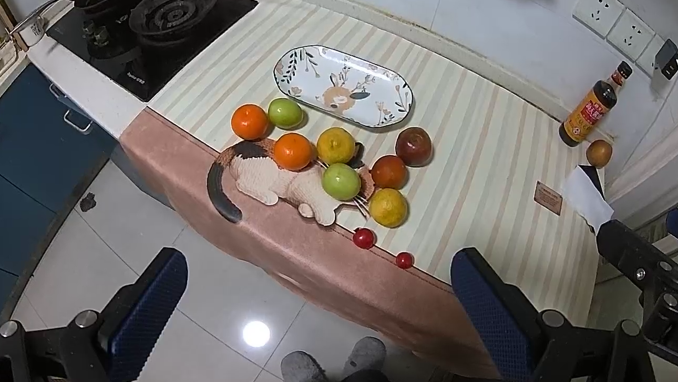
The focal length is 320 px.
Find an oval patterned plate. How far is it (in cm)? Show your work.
Pixel: (340, 83)
Edge pixels: (278, 61), (409, 110)
Apparent span = √((409 − 278)² + (110 − 61)²) = 140 px
Actual span ≈ 28.0 cm
Depth = focal length × actual span / apparent span = 320 × 28.0 / 140 = 64.0 cm
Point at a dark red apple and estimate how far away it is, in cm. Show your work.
Pixel: (413, 146)
Edge pixels: (413, 127), (413, 166)
Apparent span = 166 − 127 = 39 px
Actual span ≈ 6.7 cm
Depth = focal length × actual span / apparent span = 320 × 6.7 / 39 = 55.0 cm
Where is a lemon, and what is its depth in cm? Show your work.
Pixel: (389, 207)
Edge pixels: (375, 220), (402, 194)
Apparent span = √((402 − 375)² + (220 − 194)²) = 37 px
Actual span ≈ 5.6 cm
Depth = focal length × actual span / apparent span = 320 × 5.6 / 37 = 48.4 cm
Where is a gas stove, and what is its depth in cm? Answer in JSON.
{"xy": [94, 31], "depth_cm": 69.5}
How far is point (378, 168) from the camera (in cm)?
50.1
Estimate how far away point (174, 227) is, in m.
1.26
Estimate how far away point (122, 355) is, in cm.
6.2
